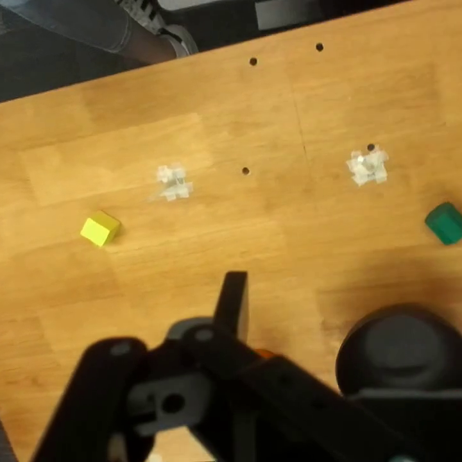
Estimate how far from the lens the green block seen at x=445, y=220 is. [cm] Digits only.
54
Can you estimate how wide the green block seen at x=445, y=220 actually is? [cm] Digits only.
5
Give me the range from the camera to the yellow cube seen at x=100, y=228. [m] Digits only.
0.63
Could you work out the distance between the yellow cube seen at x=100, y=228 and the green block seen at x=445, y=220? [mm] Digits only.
440
